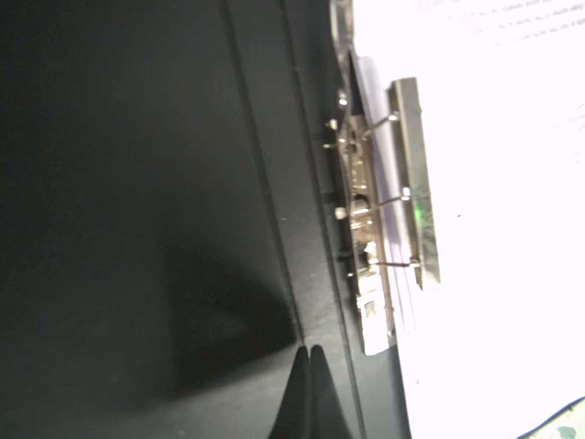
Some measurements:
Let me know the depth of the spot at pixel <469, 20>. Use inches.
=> It's 4.0in away.
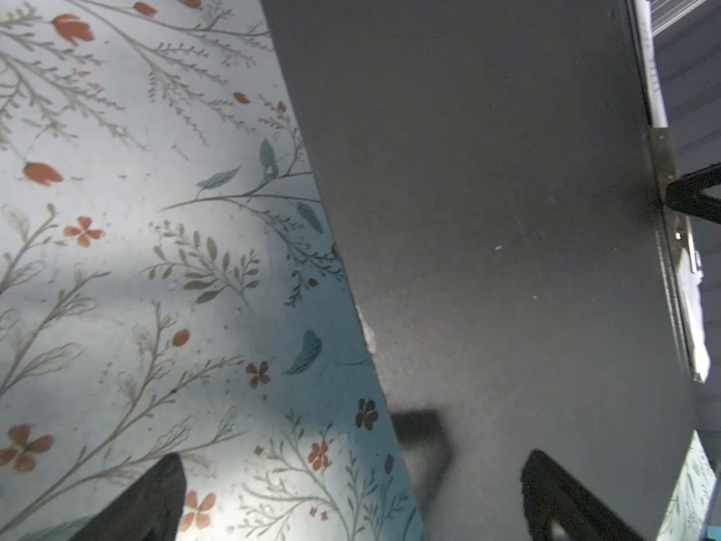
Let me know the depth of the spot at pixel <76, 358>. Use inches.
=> It's 4.9in away.
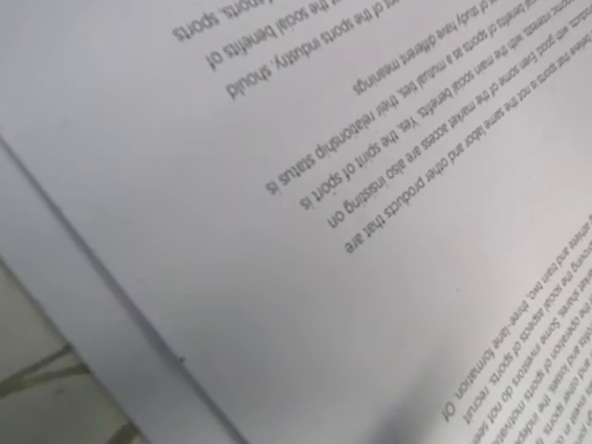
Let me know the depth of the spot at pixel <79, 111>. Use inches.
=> It's 4.5in away.
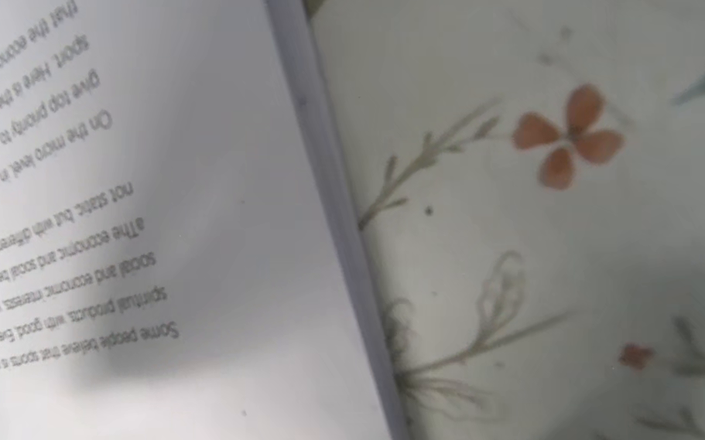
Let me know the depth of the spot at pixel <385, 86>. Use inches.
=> It's 3.4in away.
